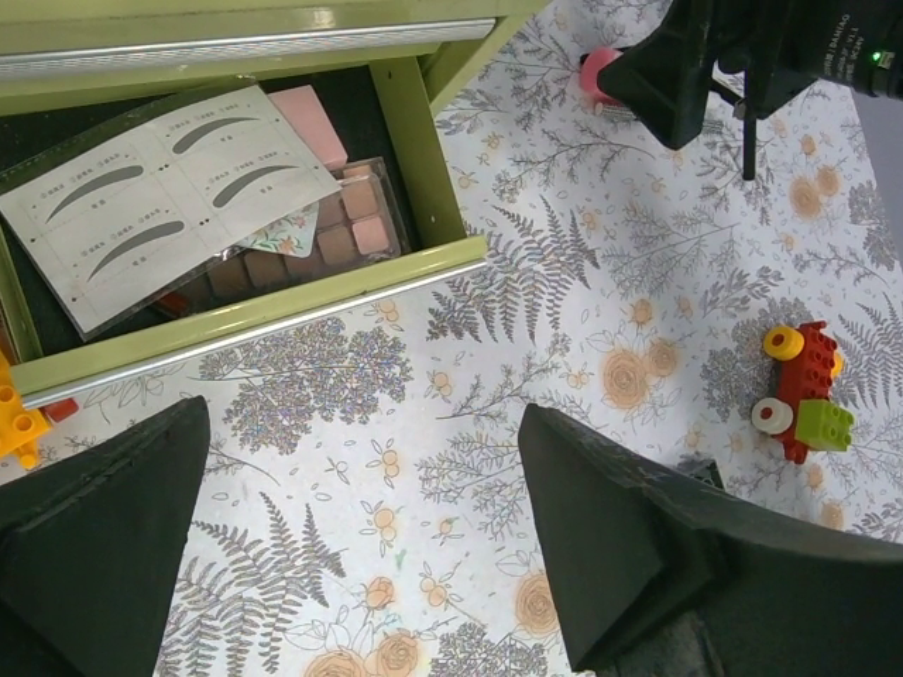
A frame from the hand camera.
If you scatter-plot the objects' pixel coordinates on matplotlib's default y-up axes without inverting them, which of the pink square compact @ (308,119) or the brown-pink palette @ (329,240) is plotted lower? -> The pink square compact.
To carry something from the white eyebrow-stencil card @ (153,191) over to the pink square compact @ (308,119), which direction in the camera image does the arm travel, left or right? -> Right.
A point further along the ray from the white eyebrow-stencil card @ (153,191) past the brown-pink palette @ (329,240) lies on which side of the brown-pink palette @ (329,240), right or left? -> Right.
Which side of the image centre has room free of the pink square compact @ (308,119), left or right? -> Right.
